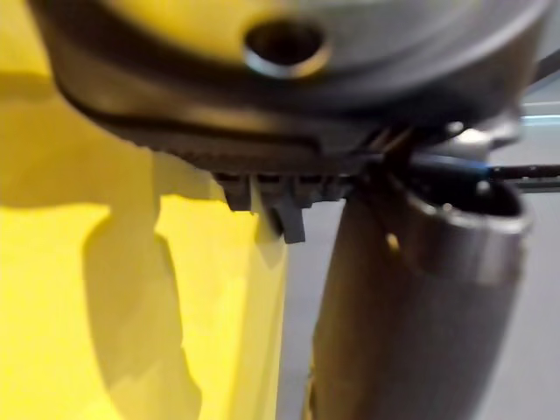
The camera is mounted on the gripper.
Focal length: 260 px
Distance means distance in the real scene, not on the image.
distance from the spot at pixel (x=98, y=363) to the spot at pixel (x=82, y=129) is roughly 2.6 inches
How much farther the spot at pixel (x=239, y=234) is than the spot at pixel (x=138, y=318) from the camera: 3.1 inches.
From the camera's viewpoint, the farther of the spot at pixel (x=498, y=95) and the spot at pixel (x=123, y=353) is the spot at pixel (x=123, y=353).
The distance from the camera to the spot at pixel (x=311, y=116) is 1.9 inches.
